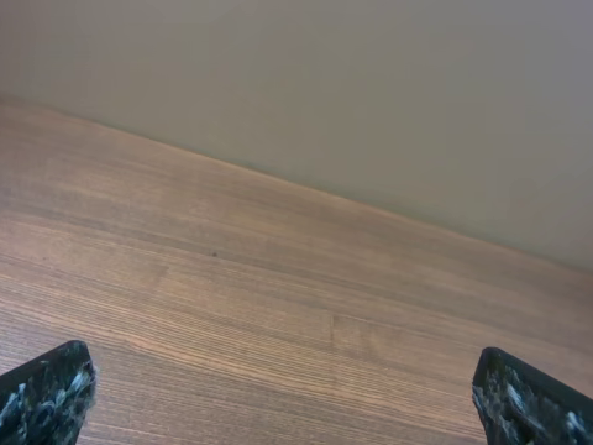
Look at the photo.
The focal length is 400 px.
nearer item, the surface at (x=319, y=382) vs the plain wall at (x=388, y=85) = The surface at (x=319, y=382)
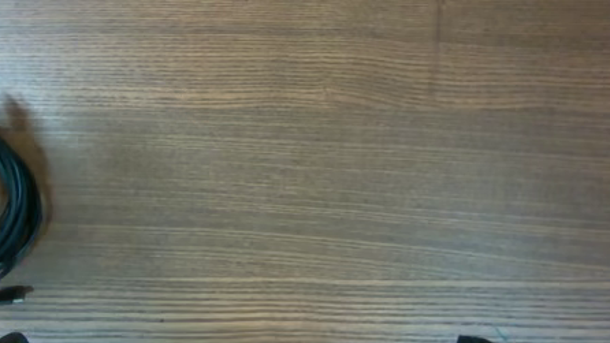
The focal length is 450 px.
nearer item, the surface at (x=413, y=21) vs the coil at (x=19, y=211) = The coil at (x=19, y=211)
